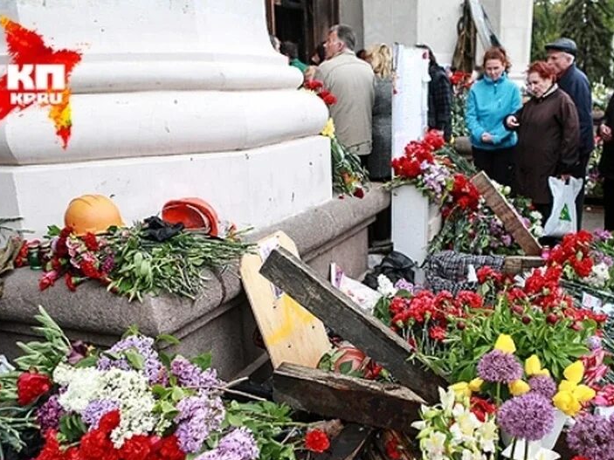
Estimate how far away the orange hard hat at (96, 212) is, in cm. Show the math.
Opposite edges: (64, 215), (122, 215)
Real span: about 21.7 cm
Span in the image = 122 - 64 = 58 px
Focal length: about 650 px
Depth = focal length * real span / span in the image = 650 * 21.7 / 58 = 243.2 cm
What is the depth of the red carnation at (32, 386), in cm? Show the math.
Opposite edges: (16, 385), (51, 385)
Real span: about 10.7 cm
Span in the image = 51 - 16 = 35 px
Depth = focal length * real span / span in the image = 650 * 10.7 / 35 = 198.7 cm
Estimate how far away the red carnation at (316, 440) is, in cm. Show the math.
Opposite edges: (303, 441), (329, 441)
Real span: about 7.4 cm
Span in the image = 329 - 303 = 26 px
Depth = focal length * real span / span in the image = 650 * 7.4 / 26 = 185.0 cm
